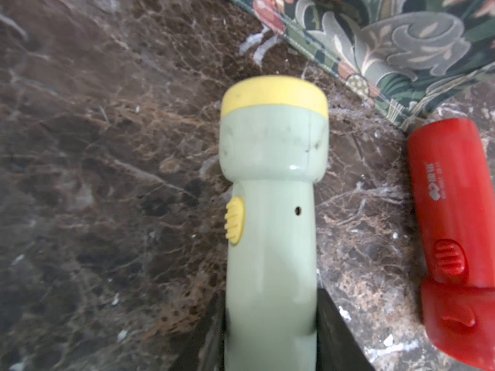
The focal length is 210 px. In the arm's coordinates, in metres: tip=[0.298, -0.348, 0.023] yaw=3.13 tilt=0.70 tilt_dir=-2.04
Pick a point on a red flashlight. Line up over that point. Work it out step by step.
Red flashlight: at (480, 324)
Where the gripper would land: (267, 301)
Offset right in the picture ≈ 0.100 m
Offset up in the picture ≈ -0.014 m
Picture right, in the arm's axes = (cos(yaw), sin(yaw)) = (cos(3.13), sin(3.13)) = (-1.000, 0.012)
Picture up, in the arm's axes = (-sin(yaw), cos(yaw)) = (-0.012, -1.000)
Move = offset right × picture right + offset up × picture up = 0.100 × (-1.000, 0.012) + (-0.014) × (-0.012, -1.000) = (-0.100, 0.015) m
Goal = tip + move = (0.298, -0.348) + (-0.100, 0.015) = (0.198, -0.333) m
Distance to move = √((-0.100)² + 0.015²) = 0.101 m
Lined up to begin with (within 0.02 m)? 0.101 ≥ 0.02, so no
